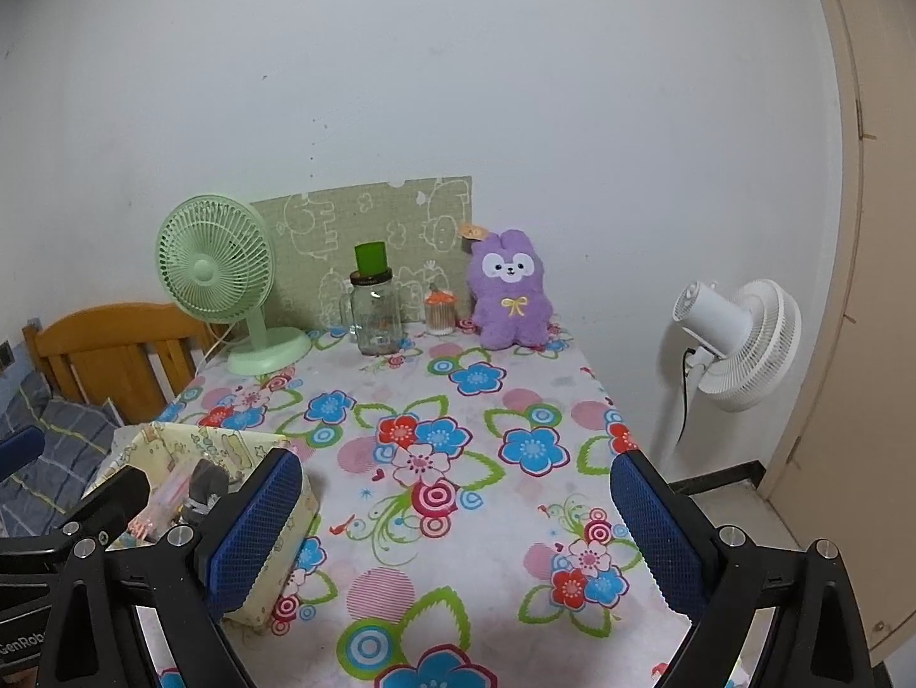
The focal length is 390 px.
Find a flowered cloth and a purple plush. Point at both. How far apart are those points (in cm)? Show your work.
Flowered cloth: at (470, 582), depth ≈ 28.1 cm
Purple plush: at (505, 271), depth ≈ 65.5 cm
Difference in the image plane ≈ 33.1 cm
Depth difference = 65.5 − 28.1 = 37.4 cm
Distance = √(difference in the image plane² + depth difference²) = √(33.1² + 37.4²) = 49.9 cm
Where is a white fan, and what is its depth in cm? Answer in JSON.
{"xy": [747, 334], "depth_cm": 60.1}
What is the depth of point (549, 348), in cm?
65.2
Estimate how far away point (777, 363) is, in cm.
51.8
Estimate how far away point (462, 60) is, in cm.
57.5
